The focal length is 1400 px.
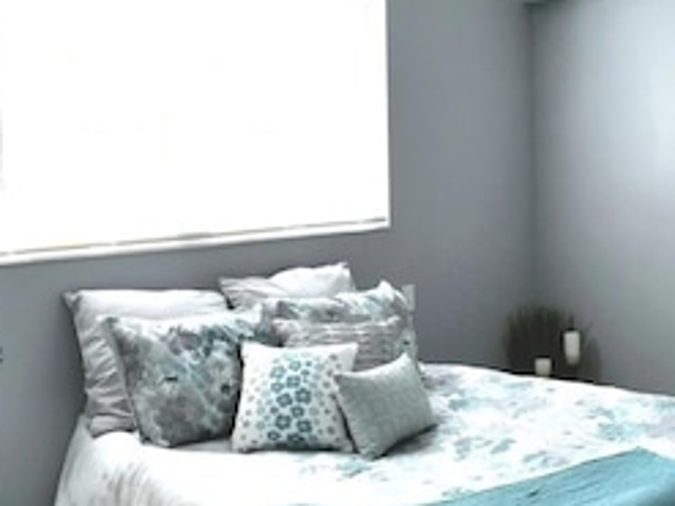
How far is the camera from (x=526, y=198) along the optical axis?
6385mm

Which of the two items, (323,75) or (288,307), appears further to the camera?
(323,75)

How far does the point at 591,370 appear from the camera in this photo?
6.26m

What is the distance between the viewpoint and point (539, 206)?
6.41 meters

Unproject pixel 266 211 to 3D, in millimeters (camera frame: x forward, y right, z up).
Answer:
(5359, -259, 150)

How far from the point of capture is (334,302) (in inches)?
184

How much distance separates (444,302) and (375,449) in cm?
211

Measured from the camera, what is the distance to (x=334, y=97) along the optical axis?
5.61m

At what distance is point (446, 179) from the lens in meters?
5.97

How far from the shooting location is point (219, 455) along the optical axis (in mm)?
4026

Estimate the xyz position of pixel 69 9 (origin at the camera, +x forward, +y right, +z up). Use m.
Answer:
(4.77, -0.85, 0.78)

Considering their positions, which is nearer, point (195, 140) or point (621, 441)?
point (621, 441)

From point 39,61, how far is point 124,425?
1219mm

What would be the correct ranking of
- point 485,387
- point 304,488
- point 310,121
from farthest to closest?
1. point 310,121
2. point 485,387
3. point 304,488

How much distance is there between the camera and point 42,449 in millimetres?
4610

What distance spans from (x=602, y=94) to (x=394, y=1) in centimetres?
107

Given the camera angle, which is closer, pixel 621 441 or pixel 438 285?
pixel 621 441

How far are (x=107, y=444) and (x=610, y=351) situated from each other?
2.72 metres

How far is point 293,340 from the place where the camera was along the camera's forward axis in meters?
4.44

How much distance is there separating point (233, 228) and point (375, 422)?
148cm

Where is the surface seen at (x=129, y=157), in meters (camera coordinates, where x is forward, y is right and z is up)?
(4.94, -0.69, 0.32)

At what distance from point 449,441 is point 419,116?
2164 mm

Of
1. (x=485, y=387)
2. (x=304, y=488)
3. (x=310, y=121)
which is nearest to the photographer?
(x=304, y=488)
